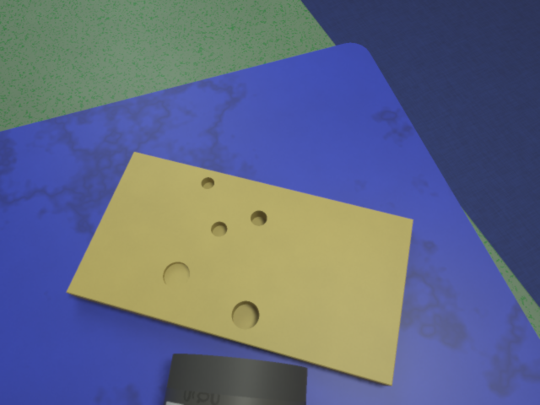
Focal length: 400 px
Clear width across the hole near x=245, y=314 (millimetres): 16
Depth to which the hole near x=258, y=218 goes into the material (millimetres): 11
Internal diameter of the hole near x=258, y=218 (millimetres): 11
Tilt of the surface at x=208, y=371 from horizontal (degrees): 20
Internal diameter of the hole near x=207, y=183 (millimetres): 9
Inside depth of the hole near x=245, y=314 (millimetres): 11
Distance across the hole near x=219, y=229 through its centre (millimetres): 11
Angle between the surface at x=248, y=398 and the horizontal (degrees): 12
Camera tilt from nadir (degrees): 25
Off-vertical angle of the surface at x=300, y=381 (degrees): 26
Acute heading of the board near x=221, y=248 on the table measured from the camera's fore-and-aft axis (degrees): 76
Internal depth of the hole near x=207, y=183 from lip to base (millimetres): 8
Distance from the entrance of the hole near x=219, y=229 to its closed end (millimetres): 7
